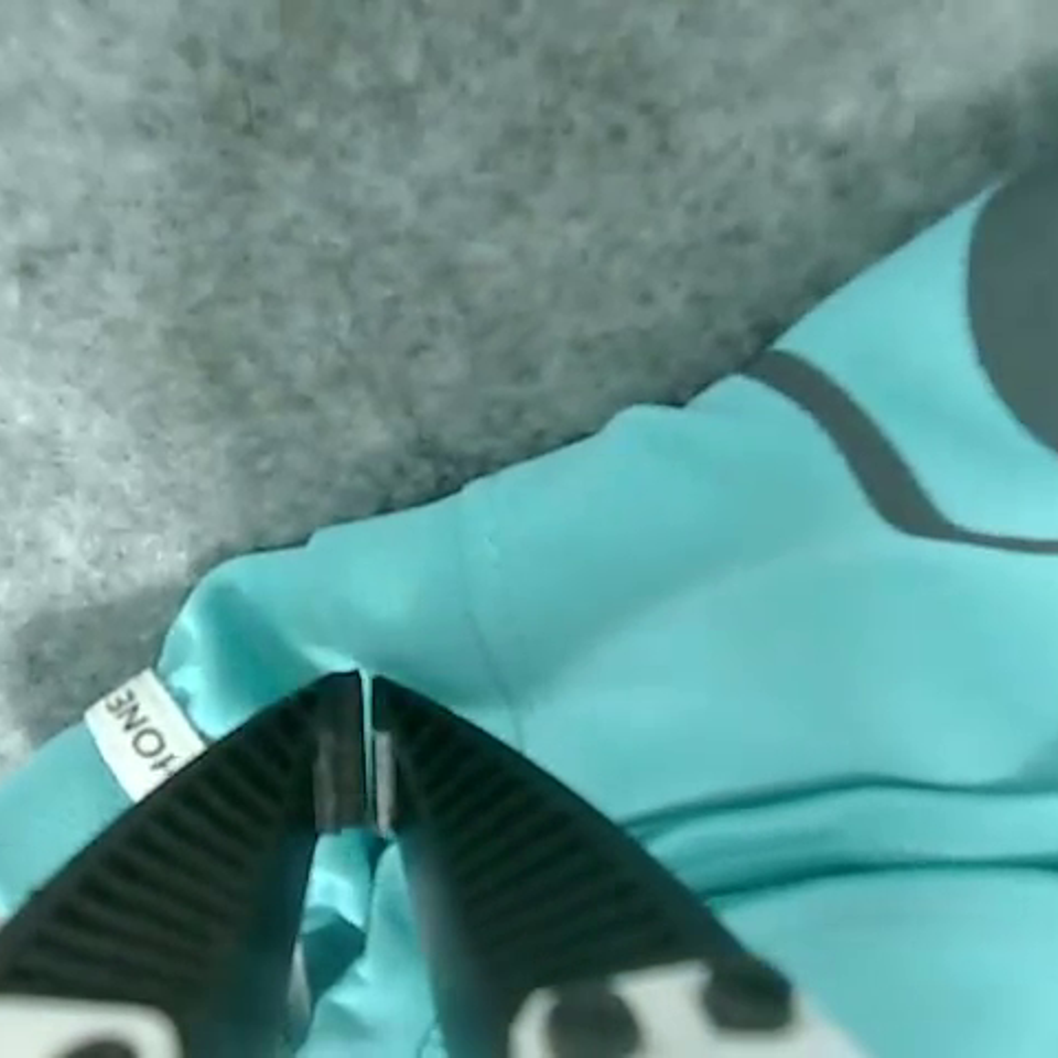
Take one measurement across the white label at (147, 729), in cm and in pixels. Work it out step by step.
Actual span ≈ 1.1 cm
Edge pixels: (104, 759), (179, 708)
Span in pixels = √((179 − 104)² + (759 − 708)²) = 91 px
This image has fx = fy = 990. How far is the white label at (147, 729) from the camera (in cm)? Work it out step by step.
Depth = focal length × actual span / span in pixels = 990 × 1.1 / 91 = 12.0 cm
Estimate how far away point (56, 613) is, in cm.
12.9
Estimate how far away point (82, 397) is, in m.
0.117
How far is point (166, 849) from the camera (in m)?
0.096
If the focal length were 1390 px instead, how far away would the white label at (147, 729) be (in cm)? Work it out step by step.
Depth = focal length × actual span / span in pixels = 1390 × 1.1 / 91 = 16.8 cm
